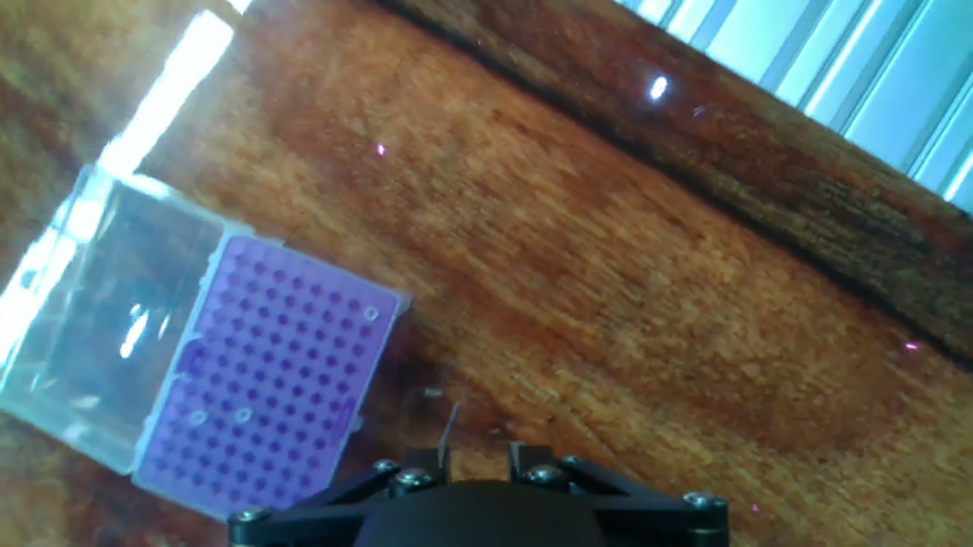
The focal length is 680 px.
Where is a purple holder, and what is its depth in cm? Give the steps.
Pixel: (285, 336)
Opposite edges: (212, 515), (318, 261)
Span in pixels = √((318 − 212)² + (515 − 261)²) = 275 px
Real span ≈ 12.1 cm
Distance = focal length × real span / span in pixels = 680 × 12.1 / 275 = 29.9 cm
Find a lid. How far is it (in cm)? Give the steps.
Pixel: (99, 295)
Opposite edges: (43, 429), (162, 185)
Span in pixels = √((162 − 43)² + (429 − 185)²) = 271 px
Real span ≈ 13.7 cm
Distance = focal length × real span / span in pixels = 680 × 13.7 / 271 = 34.4 cm
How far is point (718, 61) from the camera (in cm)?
34.2
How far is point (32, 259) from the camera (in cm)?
35.5
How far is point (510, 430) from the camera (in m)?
0.345
